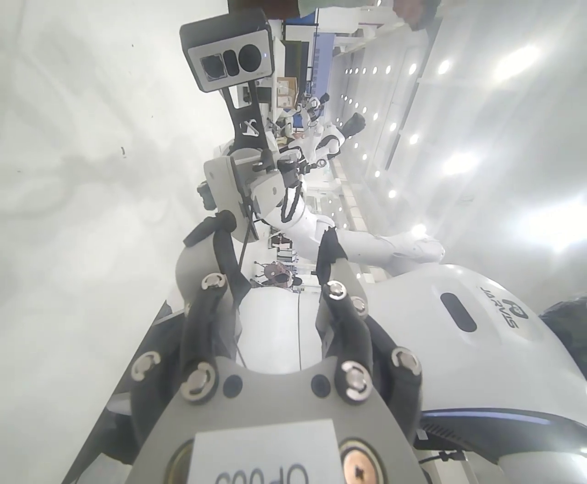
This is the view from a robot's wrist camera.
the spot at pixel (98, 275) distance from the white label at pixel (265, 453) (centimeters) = 24.9
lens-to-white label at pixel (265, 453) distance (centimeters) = 4.5
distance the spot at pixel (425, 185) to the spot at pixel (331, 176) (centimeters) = 252.1
